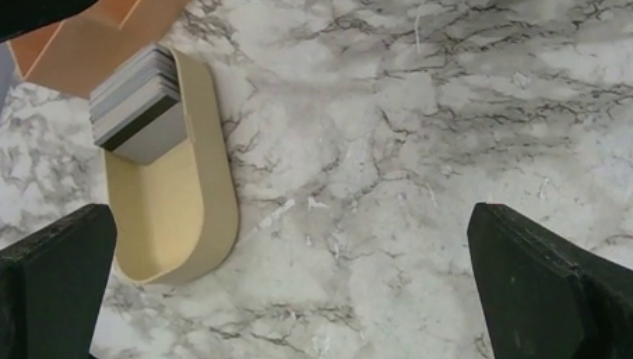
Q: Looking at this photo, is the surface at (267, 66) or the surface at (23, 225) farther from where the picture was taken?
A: The surface at (23, 225), it's more distant.
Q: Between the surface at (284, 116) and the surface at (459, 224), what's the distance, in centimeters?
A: About 16.0 centimetres.
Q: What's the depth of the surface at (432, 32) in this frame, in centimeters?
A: 38.8 centimetres, roughly.
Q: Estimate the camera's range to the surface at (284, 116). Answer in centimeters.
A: The surface at (284, 116) sits about 45.0 centimetres away.
